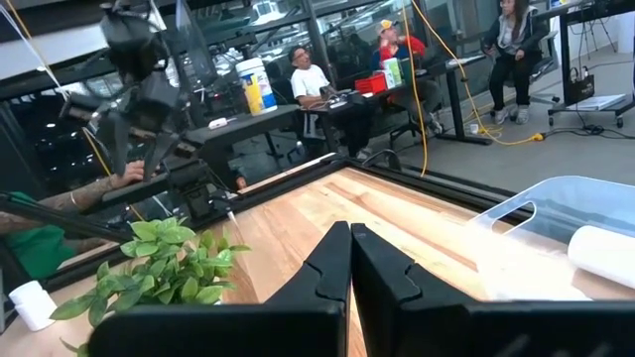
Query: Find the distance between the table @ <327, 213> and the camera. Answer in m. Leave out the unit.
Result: 0.59
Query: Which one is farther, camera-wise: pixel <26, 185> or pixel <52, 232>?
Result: pixel <26, 185>
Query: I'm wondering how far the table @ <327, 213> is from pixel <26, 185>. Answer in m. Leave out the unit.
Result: 3.41
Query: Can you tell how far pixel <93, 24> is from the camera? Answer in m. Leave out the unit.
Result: 3.00
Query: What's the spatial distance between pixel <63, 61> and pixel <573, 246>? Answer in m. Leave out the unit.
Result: 3.99
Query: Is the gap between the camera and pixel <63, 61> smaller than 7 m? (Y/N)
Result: Y
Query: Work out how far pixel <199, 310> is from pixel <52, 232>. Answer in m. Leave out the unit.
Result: 1.73
